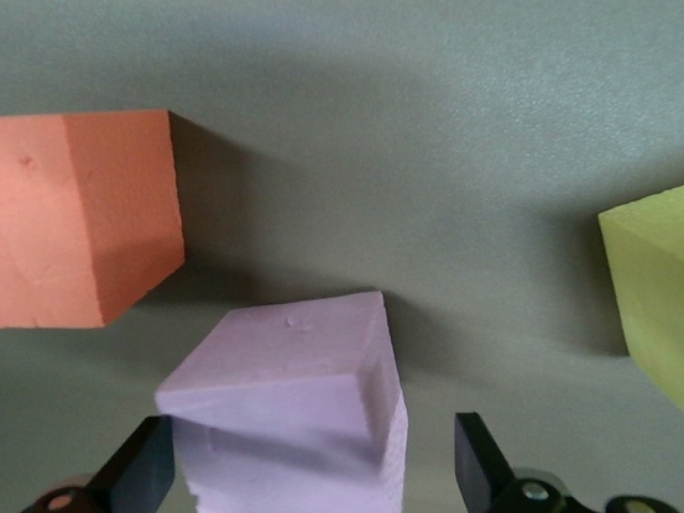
Prompt: If the arm must approach the pink block @ (285, 404) from the side without crossing over the orange-red block @ (64, 223) in the image, should it come from the left or right?
A: left
B: right
Response: B

Prompt: Turn the image a quarter turn counterclockwise. Which of the pink block @ (285, 404) or the yellow foam cube @ (672, 241) would then be further left?
A: the yellow foam cube
B: the pink block
Response: A

Prompt: Would shifting the yellow foam cube @ (672, 241) a little to the right in the picture bring it closer to the pink block @ (285, 404) there?
A: yes
B: no
Response: B

Prompt: If I rotate the picture 90 degrees clockwise, is the gripper below or above the orange-red block @ (64, 223)?
A: below
B: above
Response: A

Prompt: Sweeping your gaze up the frame from its lower edge, which would you notice first, the pink block @ (285, 404) or the yellow foam cube @ (672, 241)?
A: the yellow foam cube
B: the pink block
Response: B

Prompt: Is the yellow foam cube @ (672, 241) in the direction the gripper goes when it moves left in the camera image?
A: no
B: yes
Response: A

